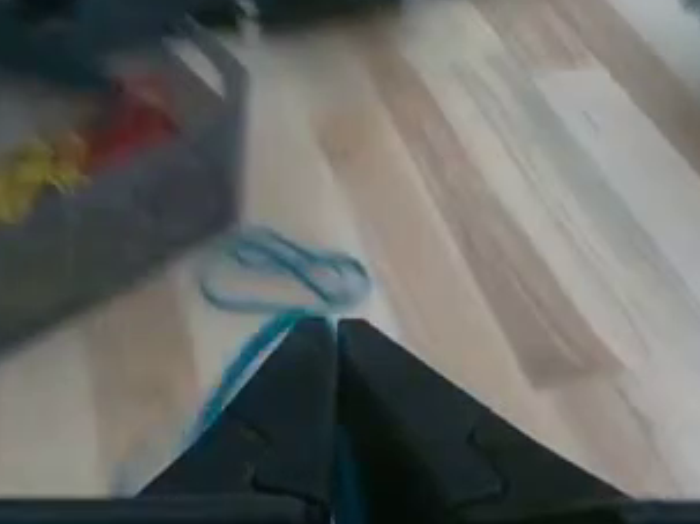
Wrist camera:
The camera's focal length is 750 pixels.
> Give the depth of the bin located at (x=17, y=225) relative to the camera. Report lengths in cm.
~27.9 centimeters
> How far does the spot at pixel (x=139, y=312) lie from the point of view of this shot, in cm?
~34.1 centimeters
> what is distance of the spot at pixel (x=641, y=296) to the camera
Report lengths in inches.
~13.8 inches
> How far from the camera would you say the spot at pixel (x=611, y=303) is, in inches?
~13.7 inches
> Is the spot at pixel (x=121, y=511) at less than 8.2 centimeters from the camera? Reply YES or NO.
YES
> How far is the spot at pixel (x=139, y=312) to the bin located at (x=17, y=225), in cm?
~7.9 centimeters
